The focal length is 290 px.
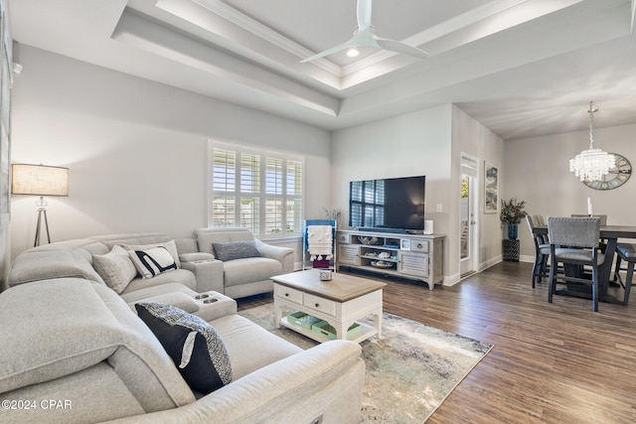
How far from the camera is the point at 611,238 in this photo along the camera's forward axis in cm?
352

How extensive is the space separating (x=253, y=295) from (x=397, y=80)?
368 centimetres

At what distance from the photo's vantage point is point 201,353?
3.14 feet

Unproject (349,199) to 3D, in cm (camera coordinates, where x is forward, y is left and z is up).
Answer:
(577, -63, 26)

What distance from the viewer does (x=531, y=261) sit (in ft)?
21.1

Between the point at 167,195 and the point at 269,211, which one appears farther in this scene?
the point at 269,211

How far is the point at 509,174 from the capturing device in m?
6.89

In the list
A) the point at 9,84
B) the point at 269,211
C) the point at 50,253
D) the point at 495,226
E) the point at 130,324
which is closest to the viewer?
the point at 130,324

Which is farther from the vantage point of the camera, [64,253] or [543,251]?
[543,251]

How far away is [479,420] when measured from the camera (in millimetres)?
1660

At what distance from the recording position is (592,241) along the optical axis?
11.4ft

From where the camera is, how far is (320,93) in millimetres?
4785

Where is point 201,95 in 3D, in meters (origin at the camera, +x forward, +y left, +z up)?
(4.24, 1.72, 1.72)

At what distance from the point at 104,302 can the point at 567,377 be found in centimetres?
289

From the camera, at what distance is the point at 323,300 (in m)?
2.39

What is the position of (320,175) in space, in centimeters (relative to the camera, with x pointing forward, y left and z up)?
(600, -5, 77)

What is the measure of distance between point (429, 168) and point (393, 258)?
1.60m

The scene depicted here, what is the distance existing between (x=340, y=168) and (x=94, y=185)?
4118 millimetres

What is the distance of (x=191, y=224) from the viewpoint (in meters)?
4.19

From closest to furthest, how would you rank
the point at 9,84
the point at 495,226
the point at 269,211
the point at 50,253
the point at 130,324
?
the point at 130,324 → the point at 50,253 → the point at 9,84 → the point at 269,211 → the point at 495,226

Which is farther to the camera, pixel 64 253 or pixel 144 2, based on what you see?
pixel 144 2

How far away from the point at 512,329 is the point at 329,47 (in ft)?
12.9

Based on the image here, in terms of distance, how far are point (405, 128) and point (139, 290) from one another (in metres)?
4.49
